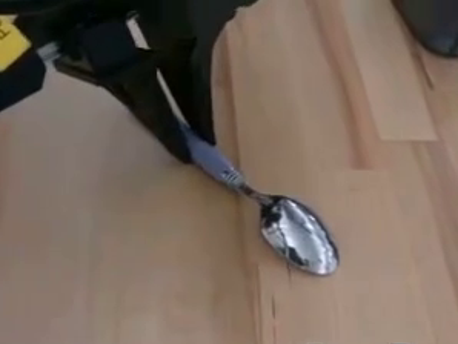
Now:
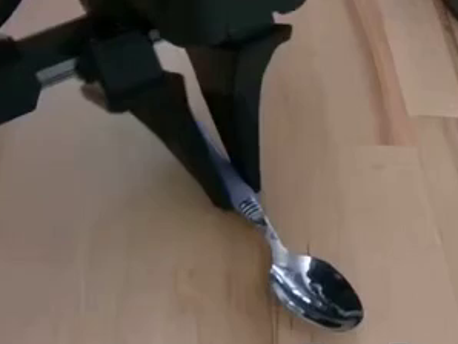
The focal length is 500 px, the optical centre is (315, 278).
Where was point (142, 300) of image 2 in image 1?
[136, 320]
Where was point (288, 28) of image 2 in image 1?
moved
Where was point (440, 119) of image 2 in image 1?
[410, 141]
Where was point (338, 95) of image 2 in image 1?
[315, 124]
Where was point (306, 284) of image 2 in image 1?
moved
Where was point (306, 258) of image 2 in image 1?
moved
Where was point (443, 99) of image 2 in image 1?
[413, 123]
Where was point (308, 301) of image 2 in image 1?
moved
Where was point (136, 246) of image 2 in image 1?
[129, 270]
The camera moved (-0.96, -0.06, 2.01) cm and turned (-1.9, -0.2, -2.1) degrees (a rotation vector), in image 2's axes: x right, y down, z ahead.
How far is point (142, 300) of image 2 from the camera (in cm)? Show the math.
Match in image 1: (136, 320)
Lens distortion: small
With the camera's turn undone = (136, 320) rotated by (1.9, 0.2, 2.1) degrees = (137, 297)
Parallax in x = 137 − 142 = -5 px, too small to triangulate
Estimated depth ≈ 21.9 cm
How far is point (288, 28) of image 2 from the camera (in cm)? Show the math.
Match in image 1: it moved, so can't triangulate
Estimated depth ≈ 22.6 cm
